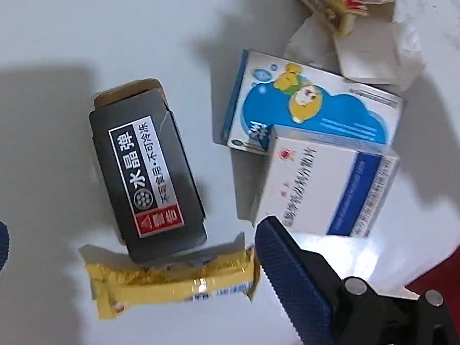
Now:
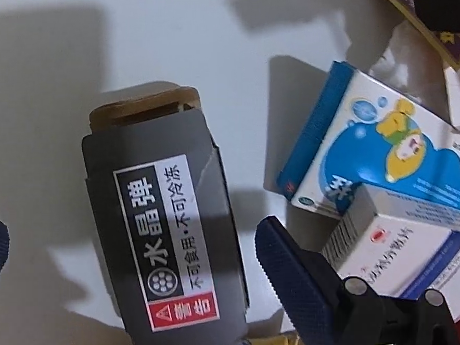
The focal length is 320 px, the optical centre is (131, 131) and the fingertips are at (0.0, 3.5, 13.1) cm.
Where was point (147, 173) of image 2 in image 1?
[128, 129]
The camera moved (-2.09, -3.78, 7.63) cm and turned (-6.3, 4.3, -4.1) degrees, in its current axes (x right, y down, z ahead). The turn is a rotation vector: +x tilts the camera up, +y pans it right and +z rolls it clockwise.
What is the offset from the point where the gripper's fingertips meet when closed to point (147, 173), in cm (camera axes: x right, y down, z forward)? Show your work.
Match in image 1: (128, 129)
Lens distortion: small
Without the rotation = (128, 129) rotated by (6.3, -4.3, 4.1) degrees = (105, 93)
Disparity in y = 93 - 173 = -80 px
Pixels from centre = 93 - 131 = -38 px
Depth = (focal length × move down - pixels from centre × move ahead) / disparity = (320 × (-3.78) - (-38) × 7.63) / (-80) = (-1209.6 - (-289.94)) / (-80) = -919.66 / (-80) = 11.5 cm
Right of the camera = (x - centre x) × depth / focal length = (147 - 131) × 11.5 / 320 = 0.6 cm
Down from the camera = (y - centre y) × depth / focal length = (173 - 131) × 11.5 / 320 = 1.5 cm
From the fingertips = (right, down, depth) - fingertips = (0.6, 1.5, 11.5) - (0.0, 3.5, 13.1) = (0.6, -2.0, -1.6) cm
If I closed now, would that point be between the fingertips? no
